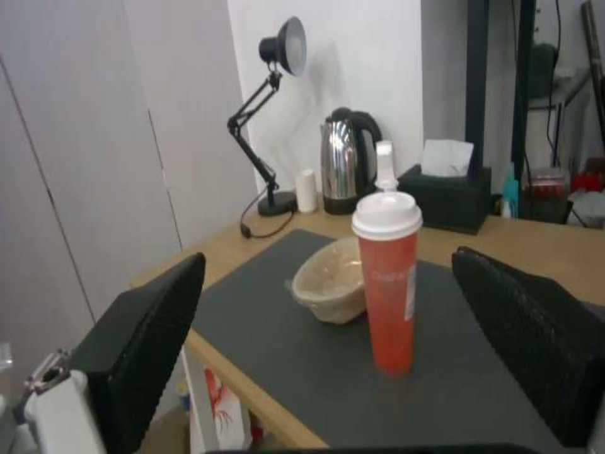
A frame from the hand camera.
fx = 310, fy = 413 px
Please report the distance between the lens and pixel (283,219). Reply in plain English.
=> 1.034 m, roughly.
What distance separates pixel (408,283) from pixel (131,385)? Reply in plain English.
=> Best guess: 0.368 m.
Along the viewing direction, how far away is pixel (130,384)? Reply in plain English.
=> Close to 0.076 m.
How distant is pixel (285,379) from pixel (205,184)? Reply in plain English.
=> I get 1.115 m.
Report the depth difference of pixel (408,283) with respect to pixel (131,385). Reply in plain English.
=> Pixel (408,283) sits 0.320 m further back.
